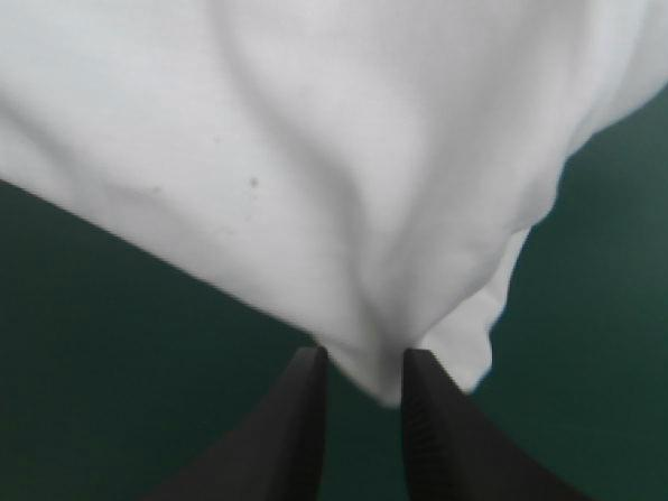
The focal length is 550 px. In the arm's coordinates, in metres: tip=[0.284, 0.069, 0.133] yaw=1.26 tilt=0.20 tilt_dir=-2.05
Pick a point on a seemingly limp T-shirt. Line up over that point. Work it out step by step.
Seemingly limp T-shirt: at (337, 168)
Where the gripper would land: (388, 314)
Gap right in the image ≈ -0.017 m
Gap up in the image ≈ 0.040 m
Image right, in the arm's axes = (cos(yaw), sin(yaw)) = (cos(1.26), sin(1.26)) = (0.306, 0.952)
Image up, in the arm's axes = (-sin(yaw), cos(yaw)) = (-0.952, 0.306)
Move = gap right × image right + gap up × image up = -0.017 × (0.306, 0.952) + 0.040 × (-0.952, 0.306) = (-0.043, -0.004) m
Target = tip + move = (0.284, 0.069) + (-0.043, -0.004) = (0.241, 0.065) m
Distance to move = √((-0.043)² + (-0.004)²) = 0.043 m
Already lined up (within 0.02 m)? 0.043 ≥ 0.02, so no
